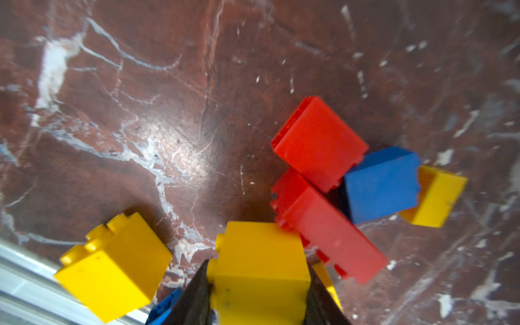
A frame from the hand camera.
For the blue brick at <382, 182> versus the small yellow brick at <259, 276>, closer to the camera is the small yellow brick.
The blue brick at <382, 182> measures 39 millimeters across.
